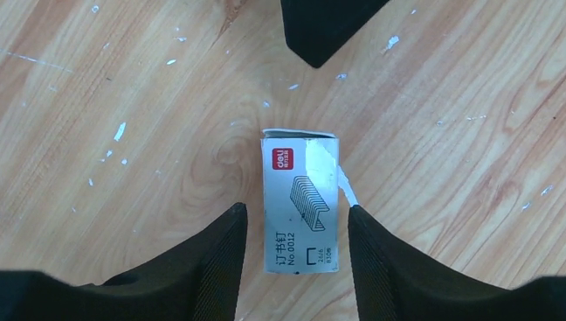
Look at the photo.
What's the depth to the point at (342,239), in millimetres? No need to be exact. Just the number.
166
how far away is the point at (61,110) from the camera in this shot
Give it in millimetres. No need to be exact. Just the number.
170
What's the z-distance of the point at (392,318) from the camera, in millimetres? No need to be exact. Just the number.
78
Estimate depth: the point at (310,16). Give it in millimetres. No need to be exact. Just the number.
101
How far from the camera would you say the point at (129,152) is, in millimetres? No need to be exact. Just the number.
170
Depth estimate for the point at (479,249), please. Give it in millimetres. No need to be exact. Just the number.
164
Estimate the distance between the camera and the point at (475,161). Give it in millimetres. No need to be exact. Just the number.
162
